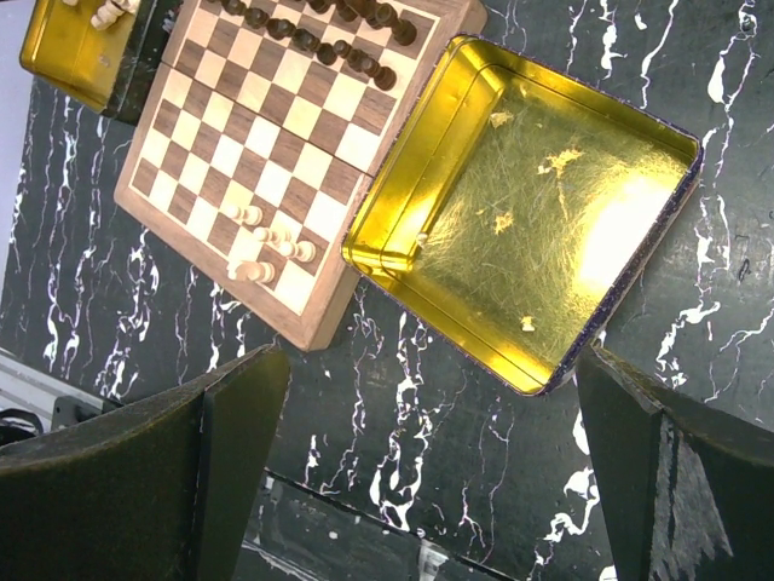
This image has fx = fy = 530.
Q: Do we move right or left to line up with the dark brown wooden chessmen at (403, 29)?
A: Left.
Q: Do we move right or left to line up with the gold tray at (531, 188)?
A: Right.
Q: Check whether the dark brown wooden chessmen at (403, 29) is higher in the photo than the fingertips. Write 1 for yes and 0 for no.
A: 1.
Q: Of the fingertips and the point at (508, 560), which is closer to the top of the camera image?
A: The fingertips.
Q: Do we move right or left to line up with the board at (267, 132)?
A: Left.
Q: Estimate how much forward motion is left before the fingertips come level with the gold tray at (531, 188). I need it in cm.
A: 20.0 cm.
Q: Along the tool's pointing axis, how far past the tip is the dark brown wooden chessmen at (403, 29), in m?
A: 0.299 m.
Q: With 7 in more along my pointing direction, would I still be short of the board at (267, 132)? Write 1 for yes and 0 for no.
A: 1
